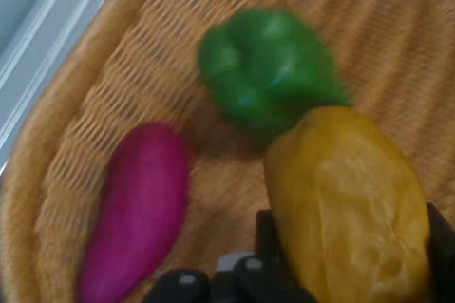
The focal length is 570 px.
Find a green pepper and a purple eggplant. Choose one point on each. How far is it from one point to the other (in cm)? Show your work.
Green pepper: at (265, 71), depth ≈ 29.2 cm
Purple eggplant: at (138, 214), depth ≈ 29.9 cm
Offset across the image ≈ 9.9 cm
Depth offset = 29.9 − 29.2 = 0.7 cm
Straight-line distance = √(offset across the image² + depth offset²) = √(9.9² + 0.7²) = 9.9 cm
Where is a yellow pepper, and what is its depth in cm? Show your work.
Position in the image: (350, 214)
Edges: (278, 229), (426, 208)
Size in the image = √((426 − 278)² + (229 − 208)²) = 149 px
True size ≈ 4.3 cm
Depth = focal length × true size ÷ size in the image = 570 × 4.3 ÷ 149 = 16.4 cm
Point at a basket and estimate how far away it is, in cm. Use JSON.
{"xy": [431, 20], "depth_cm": 36.3}
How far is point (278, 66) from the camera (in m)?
0.290
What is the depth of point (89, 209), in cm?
32.6
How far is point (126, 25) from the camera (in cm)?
35.3
